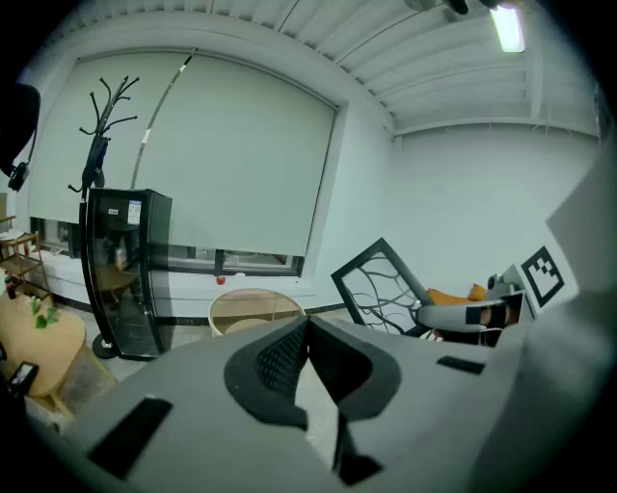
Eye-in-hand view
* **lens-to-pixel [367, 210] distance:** 1.71m.
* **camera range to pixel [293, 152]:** 1.31m.
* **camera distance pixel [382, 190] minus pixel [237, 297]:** 0.77m.
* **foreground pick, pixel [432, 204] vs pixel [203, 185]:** Pixel [203, 185].
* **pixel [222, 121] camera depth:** 0.92m.
